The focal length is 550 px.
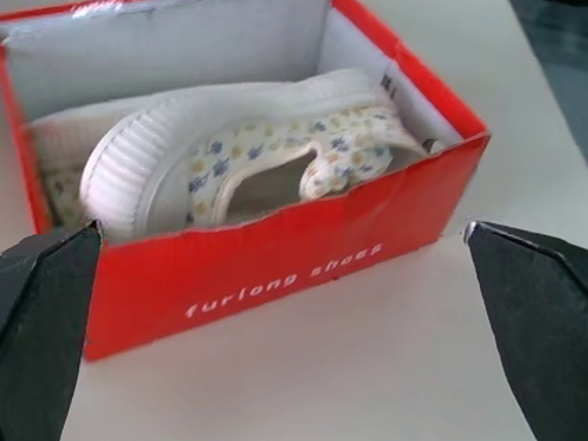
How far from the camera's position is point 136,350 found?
24.0 cm

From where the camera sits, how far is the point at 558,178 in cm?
34.0

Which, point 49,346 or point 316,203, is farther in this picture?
point 316,203

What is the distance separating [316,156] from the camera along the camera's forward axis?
24.1 cm

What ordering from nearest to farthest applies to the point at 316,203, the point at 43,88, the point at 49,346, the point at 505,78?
the point at 49,346 → the point at 316,203 → the point at 43,88 → the point at 505,78

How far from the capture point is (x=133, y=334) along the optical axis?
0.23m

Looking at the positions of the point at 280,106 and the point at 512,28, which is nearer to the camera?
the point at 280,106

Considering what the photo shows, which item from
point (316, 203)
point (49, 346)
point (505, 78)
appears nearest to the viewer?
point (49, 346)

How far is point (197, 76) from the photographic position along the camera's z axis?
1.038 ft

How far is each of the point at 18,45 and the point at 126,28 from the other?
5.5cm

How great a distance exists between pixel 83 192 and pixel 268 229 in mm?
76

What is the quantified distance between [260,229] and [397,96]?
12.3 centimetres

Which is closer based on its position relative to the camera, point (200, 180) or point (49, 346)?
point (49, 346)

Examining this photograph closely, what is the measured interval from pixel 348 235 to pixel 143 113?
0.10 meters

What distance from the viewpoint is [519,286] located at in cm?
9.1

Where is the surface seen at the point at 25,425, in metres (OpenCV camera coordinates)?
(-0.033, 0.025, 0.065)

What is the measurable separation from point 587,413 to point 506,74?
379 millimetres

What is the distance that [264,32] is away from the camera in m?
0.32

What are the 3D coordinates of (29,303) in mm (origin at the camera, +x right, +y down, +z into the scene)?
(-34, 11, 67)

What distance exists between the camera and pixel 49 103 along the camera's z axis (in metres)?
0.29

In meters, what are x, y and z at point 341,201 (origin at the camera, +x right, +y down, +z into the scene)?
(0.018, -0.007, 0.219)

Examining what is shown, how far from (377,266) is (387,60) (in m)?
0.11

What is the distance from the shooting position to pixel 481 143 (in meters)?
0.24
